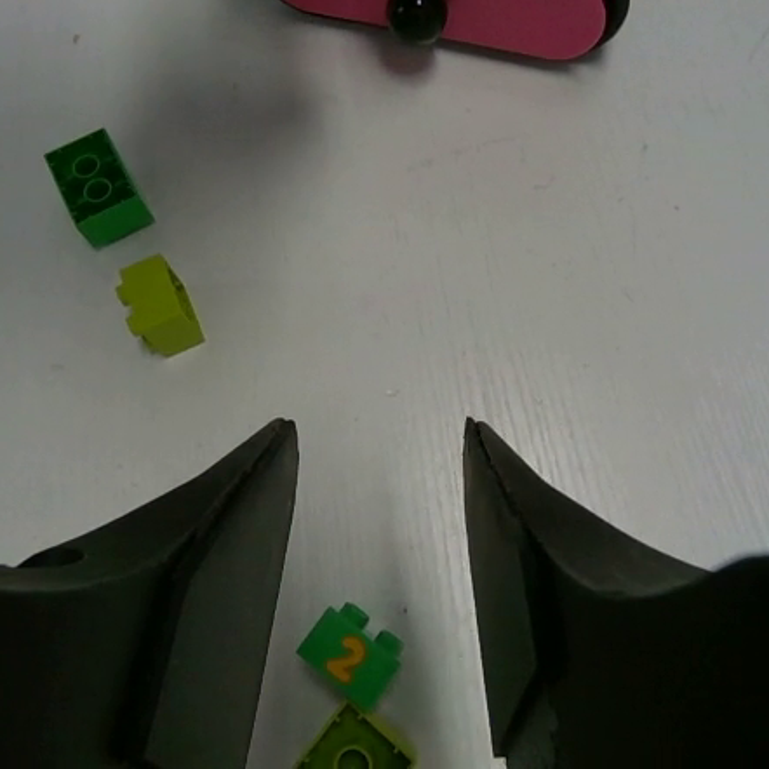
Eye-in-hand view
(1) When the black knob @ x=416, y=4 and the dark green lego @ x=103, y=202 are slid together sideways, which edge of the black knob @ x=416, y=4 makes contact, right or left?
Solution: Left
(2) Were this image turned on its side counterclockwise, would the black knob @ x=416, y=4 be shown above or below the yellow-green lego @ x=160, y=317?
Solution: Above
